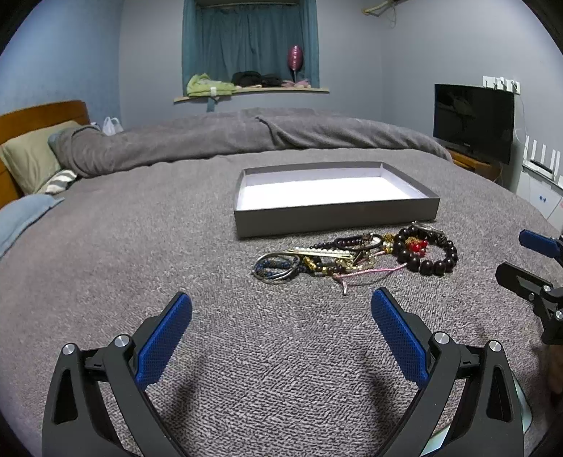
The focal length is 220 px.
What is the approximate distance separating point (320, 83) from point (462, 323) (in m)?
2.488

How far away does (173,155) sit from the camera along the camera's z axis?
712mm

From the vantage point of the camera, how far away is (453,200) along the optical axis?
13.02 inches

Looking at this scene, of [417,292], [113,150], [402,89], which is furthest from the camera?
[402,89]

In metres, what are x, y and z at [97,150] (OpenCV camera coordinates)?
(-0.842, -0.361, 0.717)

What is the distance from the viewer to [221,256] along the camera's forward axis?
9.25 inches

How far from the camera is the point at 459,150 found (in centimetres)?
111.1

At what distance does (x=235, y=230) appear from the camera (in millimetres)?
284

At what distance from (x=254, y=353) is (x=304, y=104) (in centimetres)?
242.8

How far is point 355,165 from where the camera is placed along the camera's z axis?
0.424 meters

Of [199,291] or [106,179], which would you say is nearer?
[199,291]

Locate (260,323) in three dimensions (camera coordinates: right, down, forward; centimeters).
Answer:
(-1.5, 7.1, 15.6)

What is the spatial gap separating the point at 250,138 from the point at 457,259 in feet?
2.315

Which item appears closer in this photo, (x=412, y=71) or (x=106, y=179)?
(x=106, y=179)

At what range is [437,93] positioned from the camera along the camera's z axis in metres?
1.125

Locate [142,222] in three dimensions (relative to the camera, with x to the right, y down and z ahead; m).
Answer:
(-0.234, -0.011, 0.324)

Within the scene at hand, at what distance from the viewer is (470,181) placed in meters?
0.444

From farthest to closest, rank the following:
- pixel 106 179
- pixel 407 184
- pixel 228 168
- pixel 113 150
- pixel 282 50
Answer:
1. pixel 282 50
2. pixel 113 150
3. pixel 106 179
4. pixel 228 168
5. pixel 407 184

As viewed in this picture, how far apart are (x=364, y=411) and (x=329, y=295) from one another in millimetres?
102

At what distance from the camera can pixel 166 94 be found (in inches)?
69.64

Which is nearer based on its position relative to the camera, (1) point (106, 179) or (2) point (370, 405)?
(2) point (370, 405)

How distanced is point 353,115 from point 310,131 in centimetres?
188.1

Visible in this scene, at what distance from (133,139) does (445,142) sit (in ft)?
6.494
